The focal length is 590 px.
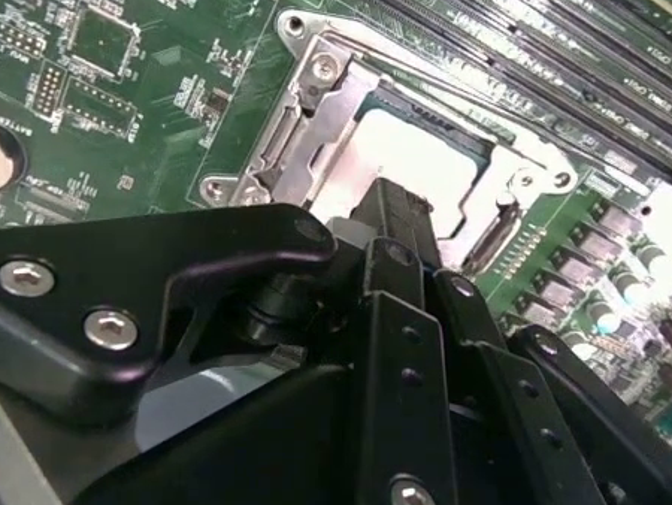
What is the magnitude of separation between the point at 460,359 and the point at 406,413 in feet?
0.105

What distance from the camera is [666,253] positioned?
200 mm

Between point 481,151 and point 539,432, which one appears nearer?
point 539,432

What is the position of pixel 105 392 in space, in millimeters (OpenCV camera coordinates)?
(-26, 16, 67)

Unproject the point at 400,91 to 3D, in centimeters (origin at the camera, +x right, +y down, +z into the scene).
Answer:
(1.9, -4.6, 16.9)

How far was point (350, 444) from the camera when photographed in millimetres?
71

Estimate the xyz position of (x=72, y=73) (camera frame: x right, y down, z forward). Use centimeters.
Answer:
(-7.7, -5.2, 17.3)

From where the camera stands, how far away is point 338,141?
0.572ft

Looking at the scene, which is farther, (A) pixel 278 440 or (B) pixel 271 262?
(B) pixel 271 262

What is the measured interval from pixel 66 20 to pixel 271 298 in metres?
0.114

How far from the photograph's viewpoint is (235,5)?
0.163 meters

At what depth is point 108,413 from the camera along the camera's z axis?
69 millimetres

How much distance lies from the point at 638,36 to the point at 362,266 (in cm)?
11.4

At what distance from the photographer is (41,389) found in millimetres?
68

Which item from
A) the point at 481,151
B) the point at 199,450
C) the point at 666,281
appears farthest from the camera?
the point at 666,281

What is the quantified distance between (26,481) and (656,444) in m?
0.096

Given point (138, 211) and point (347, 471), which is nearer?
point (347, 471)

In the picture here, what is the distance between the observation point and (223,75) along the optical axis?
173 millimetres

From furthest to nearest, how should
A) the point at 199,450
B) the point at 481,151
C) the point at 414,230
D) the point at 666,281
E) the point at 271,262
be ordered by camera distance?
the point at 666,281 > the point at 481,151 > the point at 414,230 > the point at 271,262 > the point at 199,450

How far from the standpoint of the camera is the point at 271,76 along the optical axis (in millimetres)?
172

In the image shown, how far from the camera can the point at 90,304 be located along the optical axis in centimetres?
7.3

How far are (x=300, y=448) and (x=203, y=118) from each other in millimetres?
129
